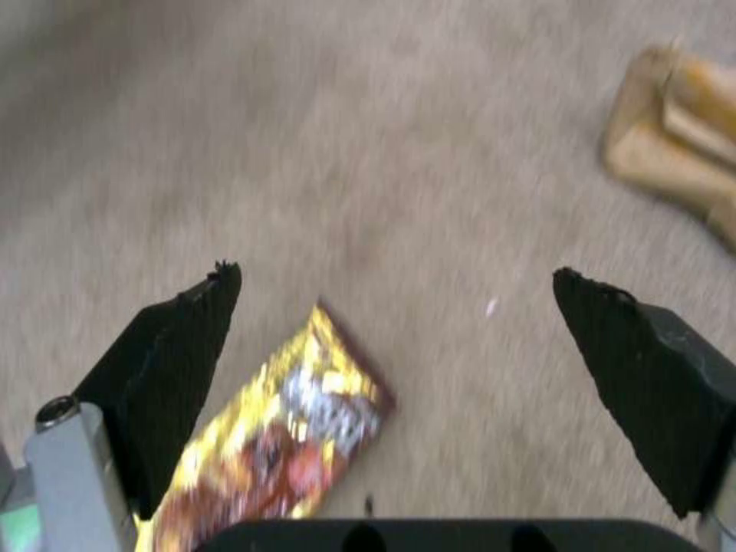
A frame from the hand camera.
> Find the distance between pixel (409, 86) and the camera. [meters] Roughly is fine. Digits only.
0.37
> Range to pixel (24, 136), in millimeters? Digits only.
330
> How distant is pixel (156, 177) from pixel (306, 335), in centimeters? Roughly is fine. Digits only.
18
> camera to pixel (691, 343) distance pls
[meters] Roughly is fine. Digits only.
0.08
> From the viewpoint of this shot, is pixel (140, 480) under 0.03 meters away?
no
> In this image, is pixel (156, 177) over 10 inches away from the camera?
yes
